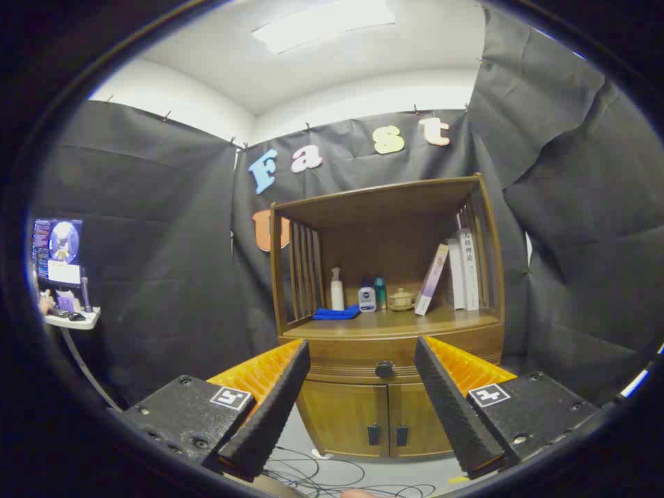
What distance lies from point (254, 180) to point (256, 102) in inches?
74.51

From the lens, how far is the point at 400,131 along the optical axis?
1311mm

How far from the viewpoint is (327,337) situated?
0.49 m

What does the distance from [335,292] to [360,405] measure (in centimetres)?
46.3

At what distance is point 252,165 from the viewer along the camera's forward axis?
1615 millimetres

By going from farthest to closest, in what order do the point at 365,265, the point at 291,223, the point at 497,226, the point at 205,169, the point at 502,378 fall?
1. the point at 205,169
2. the point at 497,226
3. the point at 365,265
4. the point at 291,223
5. the point at 502,378

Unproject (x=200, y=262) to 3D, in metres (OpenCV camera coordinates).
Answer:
(-0.753, 0.077, 1.131)

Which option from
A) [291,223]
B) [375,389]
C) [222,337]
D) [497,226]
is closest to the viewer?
[375,389]

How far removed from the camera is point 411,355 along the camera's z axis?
0.41 meters

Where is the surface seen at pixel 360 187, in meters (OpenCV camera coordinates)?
(0.164, -0.424, 1.311)

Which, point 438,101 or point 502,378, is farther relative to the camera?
point 438,101

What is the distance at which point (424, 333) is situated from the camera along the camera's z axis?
42.8 cm

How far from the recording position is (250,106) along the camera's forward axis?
236.5 cm

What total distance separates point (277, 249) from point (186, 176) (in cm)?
109.0

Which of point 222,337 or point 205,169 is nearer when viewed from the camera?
point 222,337

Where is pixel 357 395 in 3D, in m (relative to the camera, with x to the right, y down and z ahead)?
(0.048, 0.396, 0.425)

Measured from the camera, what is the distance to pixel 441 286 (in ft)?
2.34

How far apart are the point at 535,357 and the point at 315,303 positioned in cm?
107.2

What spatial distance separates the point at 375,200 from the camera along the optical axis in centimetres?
58.8

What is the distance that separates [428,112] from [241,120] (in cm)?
217.8

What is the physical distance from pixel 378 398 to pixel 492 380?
47.0 cm

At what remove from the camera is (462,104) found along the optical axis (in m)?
1.26

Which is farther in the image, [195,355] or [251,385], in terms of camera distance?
[195,355]
